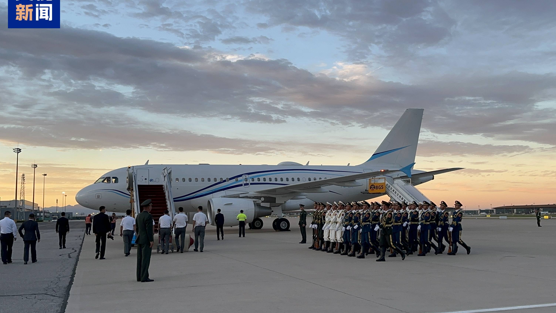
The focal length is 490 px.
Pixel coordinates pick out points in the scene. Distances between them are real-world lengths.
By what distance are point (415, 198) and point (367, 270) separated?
1818 cm

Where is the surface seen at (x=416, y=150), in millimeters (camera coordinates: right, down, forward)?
(9014, -380, 31696)

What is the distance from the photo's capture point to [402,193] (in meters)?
28.2

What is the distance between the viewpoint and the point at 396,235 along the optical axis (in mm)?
13467

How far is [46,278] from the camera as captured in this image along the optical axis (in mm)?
10400

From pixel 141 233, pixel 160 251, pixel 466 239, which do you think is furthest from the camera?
pixel 466 239

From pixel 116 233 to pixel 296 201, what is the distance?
11.6m

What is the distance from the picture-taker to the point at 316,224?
16.0m

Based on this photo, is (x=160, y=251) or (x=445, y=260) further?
(x=160, y=251)

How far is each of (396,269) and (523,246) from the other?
293 inches

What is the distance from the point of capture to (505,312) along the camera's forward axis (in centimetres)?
628

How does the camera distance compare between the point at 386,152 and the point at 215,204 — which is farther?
the point at 386,152

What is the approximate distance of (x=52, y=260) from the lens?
1420 centimetres

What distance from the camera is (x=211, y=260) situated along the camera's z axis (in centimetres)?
1340

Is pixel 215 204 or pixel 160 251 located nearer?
pixel 160 251

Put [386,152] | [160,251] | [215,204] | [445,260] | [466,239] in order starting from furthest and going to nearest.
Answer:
[386,152] → [215,204] → [466,239] → [160,251] → [445,260]

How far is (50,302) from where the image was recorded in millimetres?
7541

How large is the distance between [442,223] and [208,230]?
59.6 ft

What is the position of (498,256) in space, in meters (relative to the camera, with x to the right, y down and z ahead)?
(5.90, 2.67, 12.95)

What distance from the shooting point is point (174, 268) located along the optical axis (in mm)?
11751

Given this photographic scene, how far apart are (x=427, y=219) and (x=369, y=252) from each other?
223cm

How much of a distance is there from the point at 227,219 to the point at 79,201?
8.29 meters

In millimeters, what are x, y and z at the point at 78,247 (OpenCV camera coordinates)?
(-7823, 3556, 19139)
